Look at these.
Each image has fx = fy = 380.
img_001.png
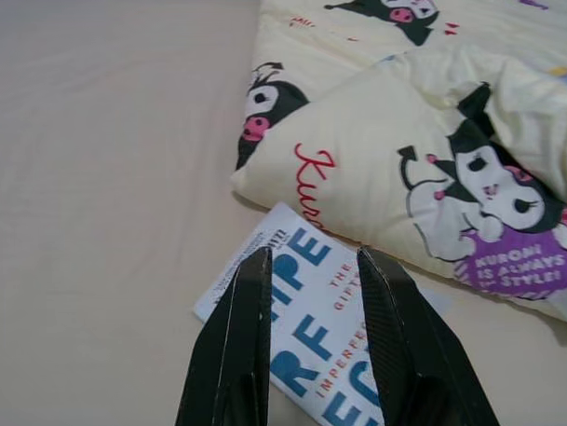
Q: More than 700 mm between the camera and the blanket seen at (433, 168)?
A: No
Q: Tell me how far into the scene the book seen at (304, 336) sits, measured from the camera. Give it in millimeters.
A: 364 mm
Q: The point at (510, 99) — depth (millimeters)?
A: 426 mm
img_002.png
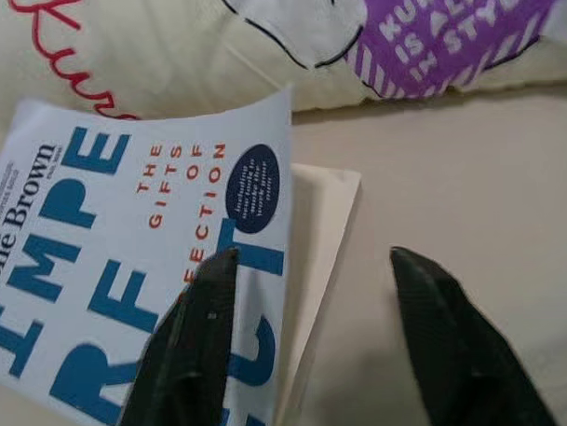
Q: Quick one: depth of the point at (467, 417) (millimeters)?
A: 74 mm
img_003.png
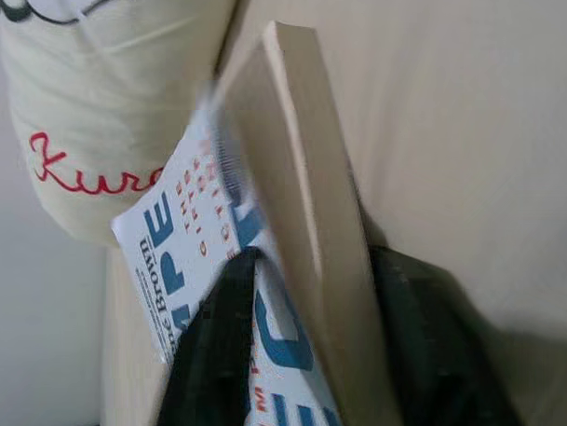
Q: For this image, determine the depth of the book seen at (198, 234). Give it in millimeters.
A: 162 mm
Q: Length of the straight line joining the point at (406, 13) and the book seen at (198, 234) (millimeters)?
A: 112 mm
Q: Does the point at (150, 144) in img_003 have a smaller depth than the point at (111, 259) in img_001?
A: Yes
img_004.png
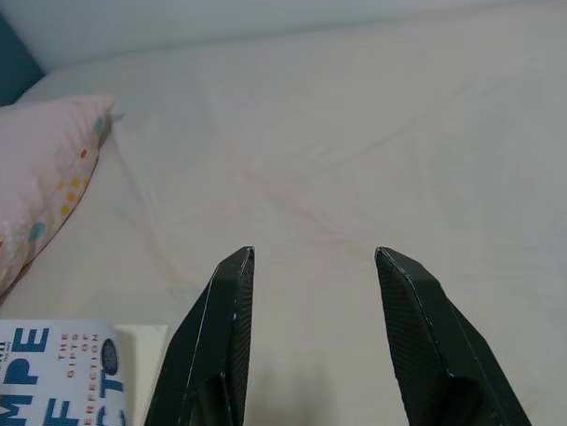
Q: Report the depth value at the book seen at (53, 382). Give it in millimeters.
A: 391 mm
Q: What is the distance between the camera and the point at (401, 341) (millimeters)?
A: 87 mm
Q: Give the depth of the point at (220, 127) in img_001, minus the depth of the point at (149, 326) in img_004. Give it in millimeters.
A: 152 mm
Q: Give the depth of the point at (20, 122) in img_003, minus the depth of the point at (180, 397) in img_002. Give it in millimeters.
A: 171 mm
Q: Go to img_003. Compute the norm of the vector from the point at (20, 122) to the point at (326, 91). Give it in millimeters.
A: 220 mm
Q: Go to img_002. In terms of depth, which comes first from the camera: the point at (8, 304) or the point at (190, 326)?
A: The point at (190, 326)
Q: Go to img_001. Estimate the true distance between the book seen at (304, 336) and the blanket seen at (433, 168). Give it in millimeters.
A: 217 mm
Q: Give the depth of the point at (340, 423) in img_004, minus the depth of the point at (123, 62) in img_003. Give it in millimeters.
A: 143 mm
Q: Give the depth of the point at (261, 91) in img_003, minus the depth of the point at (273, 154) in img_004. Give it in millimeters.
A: -473 mm
